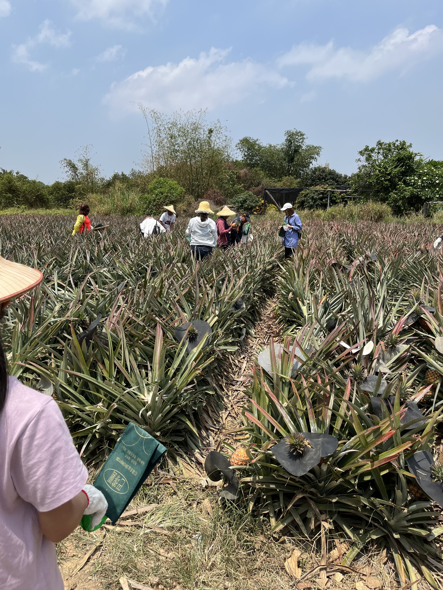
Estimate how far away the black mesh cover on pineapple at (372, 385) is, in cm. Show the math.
Edges: (361, 381), (387, 386)
Actual size ~ 16.7 cm
Apparent size = sqrt((387 - 361)**2 + (386 - 381)**2) = 26 px
Focal length ~ 360 px
Distance from the camera = focal length * actual size / apparent size = 360 * 16.7 / 26 = 231.2 cm
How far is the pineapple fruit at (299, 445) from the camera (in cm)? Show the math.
Edges: (289, 434), (303, 454)
Actual size ~ 12.3 cm
Apparent size = sqrt((303 - 289)**2 + (454 - 434)**2) = 24 px
Distance from the camera = focal length * actual size / apparent size = 360 * 12.3 / 24 = 184.5 cm
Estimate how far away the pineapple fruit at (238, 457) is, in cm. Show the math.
Edges: (230, 459), (249, 459)
Actual size ~ 11.4 cm
Apparent size = 249 - 230 = 19 px
Distance from the camera = focal length * actual size / apparent size = 360 * 11.4 / 19 = 216.0 cm
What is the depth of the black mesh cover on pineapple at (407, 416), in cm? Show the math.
Edges: (370, 401), (425, 420)
Actual size ~ 32.9 cm
Apparent size = sqrt((425 - 370)**2 + (420 - 401)**2) = 58 px
Distance from the camera = focal length * actual size / apparent size = 360 * 32.9 / 58 = 204.2 cm
